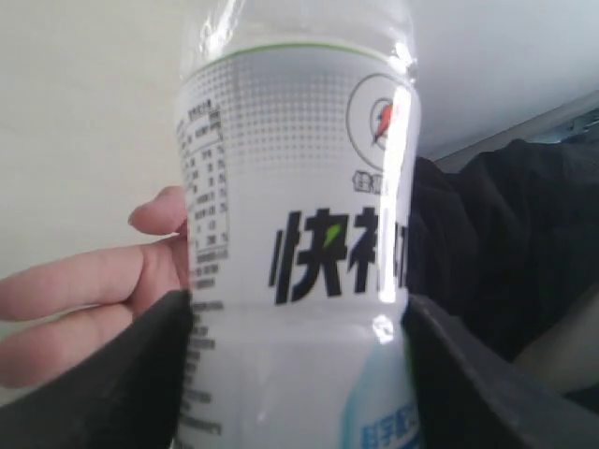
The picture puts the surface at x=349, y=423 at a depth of 0.09 m.
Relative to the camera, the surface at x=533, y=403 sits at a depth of 0.07 m.
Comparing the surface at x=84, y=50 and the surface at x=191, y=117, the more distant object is the surface at x=84, y=50.
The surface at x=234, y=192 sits 0.10 m from the camera.
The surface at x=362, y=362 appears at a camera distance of 0.09 m.
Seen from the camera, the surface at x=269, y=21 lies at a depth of 0.10 m.
